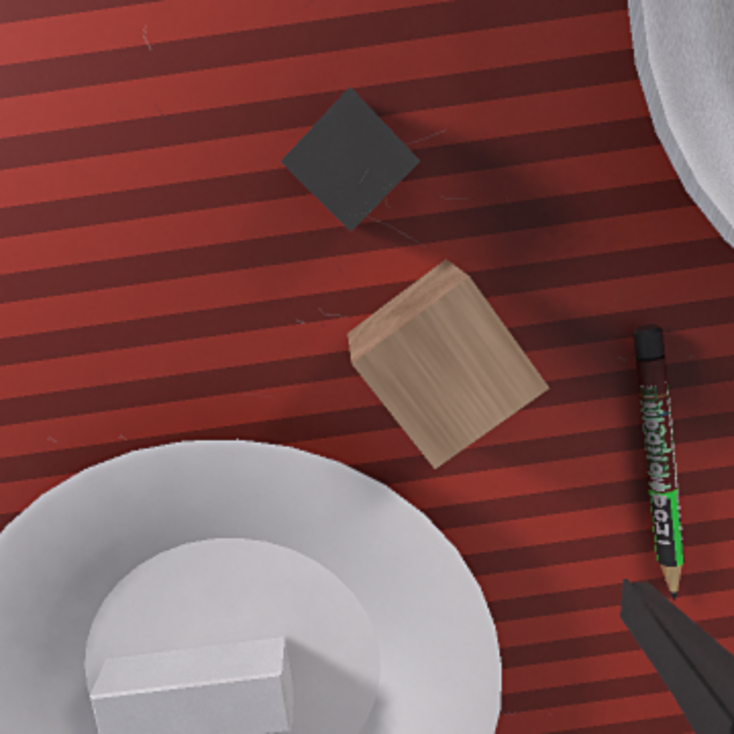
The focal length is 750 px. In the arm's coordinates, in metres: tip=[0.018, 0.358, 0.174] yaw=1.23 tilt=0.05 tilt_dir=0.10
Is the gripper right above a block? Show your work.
Block: pixel (443, 363)
Where the gripper would land: (300, 401)
Error right in the picture ≈ 0.036 m
Error up in the picture ≈ 0.019 m
Picture right, in the arm's axes = (cos(yaw), sin(yaw)) = (cos(1.23), sin(1.23)) = (0.334, 0.942)
Picture up, in the arm's axes = (-sin(yaw), cos(yaw)) = (-0.942, 0.334)
Move = error right × picture right + error up × picture up = 0.036 × (0.334, 0.942) + 0.019 × (-0.942, 0.334) = (-0.006, 0.040) m
New position = tip + move = (0.018, 0.358) + (-0.006, 0.040) = (0.012, 0.398) m
Length of the move = √((-0.006)² + 0.040²) = 0.040 m
Lined up (within 0.02 m)? 0.040 ≥ 0.02, so no
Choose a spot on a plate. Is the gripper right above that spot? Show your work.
Plate: pixel (227, 582)
Where the gripper would land: (300, 401)
Error right in the picture ≈ -0.023 m
Error up in the picture ≈ -0.056 m
Picture right, in the arm's axes = (cos(yaw), sin(yaw)) = (cos(1.23), sin(1.23)) = (0.334, 0.942)
Picture up, in the arm's axes = (-sin(yaw), cos(yaw)) = (-0.942, 0.334)
Move = error right × picture right + error up × picture up = -0.023 × (0.334, 0.942) + (-0.056) × (-0.942, 0.334) = (0.045, -0.040) m
New position = tip + move = (0.018, 0.358) + (0.045, -0.040) = (0.063, 0.318) m
Length of the move = √(0.045² + (-0.040)²) = 0.060 m
Lined up (within 0.02 m)? 0.060 ≥ 0.02, so no
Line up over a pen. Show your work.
Pen: pixel (659, 451)
Where the gripper would land: (300, 401)
Error right in the picture ≈ 0.104 m
Error up in the picture ≈ -0.014 m
Picture right, in the arm's axes = (cos(yaw), sin(yaw)) = (cos(1.23), sin(1.23)) = (0.334, 0.942)
Picture up, in the arm's axes = (-sin(yaw), cos(yaw)) = (-0.942, 0.334)
Move = error right × picture right + error up × picture up = 0.104 × (0.334, 0.942) + (-0.014) × (-0.942, 0.334) = (0.048, 0.093) m
New position = tip + move = (0.018, 0.358) + (0.048, 0.093) = (0.066, 0.451) m
Length of the move = √(0.048² + 0.093²) = 0.105 m
Already lined up (within 0.02 m)? 0.105 ≥ 0.02, so no
